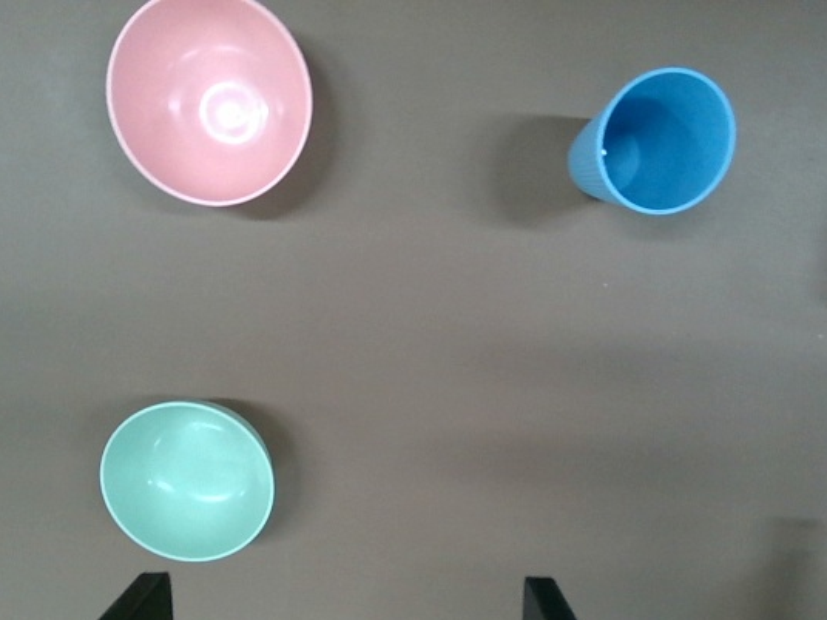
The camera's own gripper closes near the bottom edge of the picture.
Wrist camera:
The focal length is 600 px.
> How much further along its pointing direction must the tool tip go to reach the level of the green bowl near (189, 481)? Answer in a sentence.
The forward offset of the green bowl near (189, 481) from the gripper's fingertips along the gripper's axis is 34.7 cm.
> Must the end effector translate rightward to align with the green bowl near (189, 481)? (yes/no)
No
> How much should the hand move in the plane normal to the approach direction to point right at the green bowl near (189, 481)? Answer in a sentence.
The alignment correction needed for the green bowl near (189, 481) in the end effector's frame is 16.2 cm left and 7.5 cm down.
